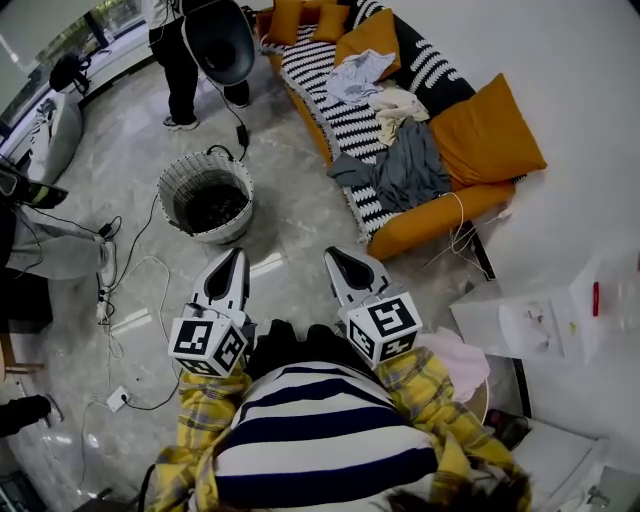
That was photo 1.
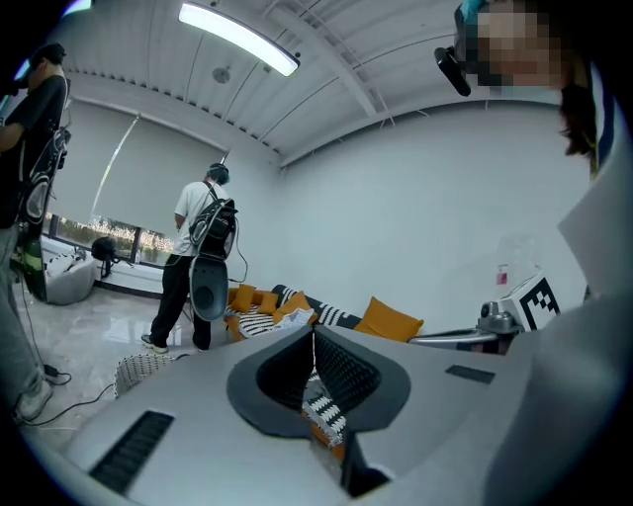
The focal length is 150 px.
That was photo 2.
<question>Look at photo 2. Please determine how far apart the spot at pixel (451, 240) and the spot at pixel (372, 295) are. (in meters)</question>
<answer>0.7 meters.</answer>
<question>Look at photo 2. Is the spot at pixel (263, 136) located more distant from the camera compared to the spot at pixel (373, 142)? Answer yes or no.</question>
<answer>Yes.</answer>
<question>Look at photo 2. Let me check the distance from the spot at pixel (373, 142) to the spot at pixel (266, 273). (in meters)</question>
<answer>2.3 meters.</answer>
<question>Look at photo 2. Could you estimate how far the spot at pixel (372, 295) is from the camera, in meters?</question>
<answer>1.1 meters.</answer>
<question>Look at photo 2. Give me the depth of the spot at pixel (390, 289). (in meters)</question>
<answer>1.0 meters.</answer>
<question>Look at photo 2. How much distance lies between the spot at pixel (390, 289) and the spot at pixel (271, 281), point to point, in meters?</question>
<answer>1.6 meters.</answer>
